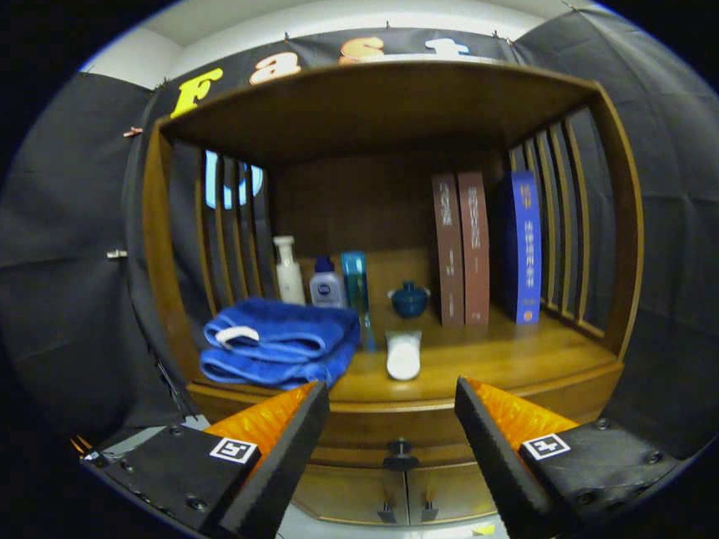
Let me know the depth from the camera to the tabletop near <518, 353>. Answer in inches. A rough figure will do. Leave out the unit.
11
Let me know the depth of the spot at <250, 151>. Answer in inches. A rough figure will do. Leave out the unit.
16
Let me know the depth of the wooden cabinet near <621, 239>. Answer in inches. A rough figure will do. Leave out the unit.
8
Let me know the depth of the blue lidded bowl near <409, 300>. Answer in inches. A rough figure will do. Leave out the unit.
18
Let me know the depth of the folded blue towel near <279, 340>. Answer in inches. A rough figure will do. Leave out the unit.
12
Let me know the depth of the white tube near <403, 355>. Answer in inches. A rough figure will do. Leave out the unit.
11
